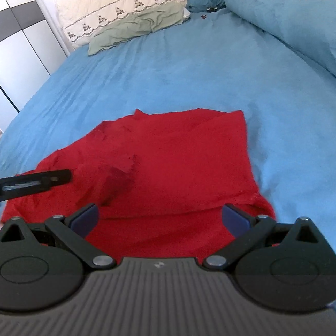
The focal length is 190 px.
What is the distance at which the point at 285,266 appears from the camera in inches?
1.98

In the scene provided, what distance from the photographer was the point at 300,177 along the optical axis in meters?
0.22

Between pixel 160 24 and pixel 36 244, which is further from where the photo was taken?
pixel 160 24

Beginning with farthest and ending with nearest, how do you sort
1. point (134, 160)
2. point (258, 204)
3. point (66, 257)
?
point (134, 160) > point (258, 204) > point (66, 257)

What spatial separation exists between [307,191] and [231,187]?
0.11 m

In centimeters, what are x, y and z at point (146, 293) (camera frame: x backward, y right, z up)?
(-4.5, -0.6, -3.5)

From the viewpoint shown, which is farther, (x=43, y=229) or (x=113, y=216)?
(x=113, y=216)

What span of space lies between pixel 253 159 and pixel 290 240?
0.22 metres

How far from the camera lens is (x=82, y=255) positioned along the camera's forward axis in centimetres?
6.1

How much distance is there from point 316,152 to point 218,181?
0.556 feet

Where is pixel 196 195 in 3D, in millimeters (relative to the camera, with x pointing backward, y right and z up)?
(-236, 36, -34)

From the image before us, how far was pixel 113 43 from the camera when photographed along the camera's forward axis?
35.45 inches

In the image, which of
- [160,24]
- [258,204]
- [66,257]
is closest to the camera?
[66,257]

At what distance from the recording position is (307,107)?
0.921ft

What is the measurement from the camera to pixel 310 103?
0.28 meters

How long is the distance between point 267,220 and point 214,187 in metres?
0.15

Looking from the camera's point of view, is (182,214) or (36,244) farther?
(182,214)

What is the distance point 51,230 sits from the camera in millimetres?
73

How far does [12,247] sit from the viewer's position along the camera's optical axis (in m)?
0.05

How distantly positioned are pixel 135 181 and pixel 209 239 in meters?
0.13

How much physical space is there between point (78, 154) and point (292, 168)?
0.38 metres

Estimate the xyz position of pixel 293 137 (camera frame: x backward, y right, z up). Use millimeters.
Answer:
(-259, 202, 48)

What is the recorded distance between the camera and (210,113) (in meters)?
0.32
